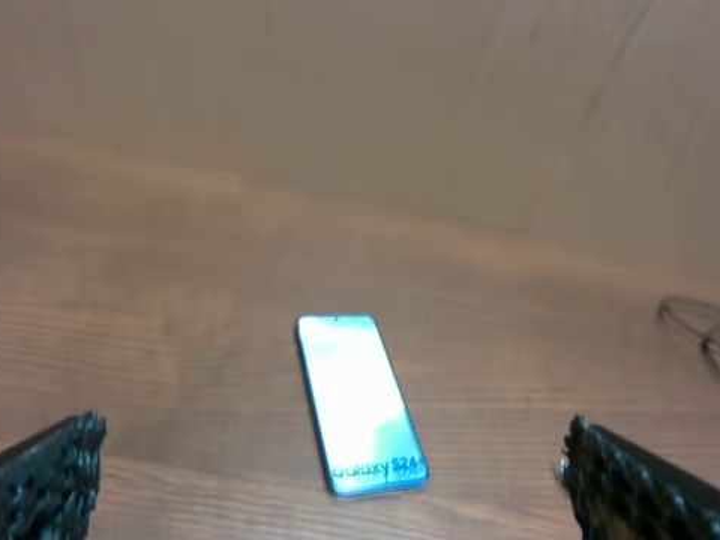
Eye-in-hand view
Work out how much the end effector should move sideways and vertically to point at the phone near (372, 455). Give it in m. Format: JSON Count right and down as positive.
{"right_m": 0.025, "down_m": 0.201}

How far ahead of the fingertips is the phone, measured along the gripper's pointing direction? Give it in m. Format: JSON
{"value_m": 0.186}

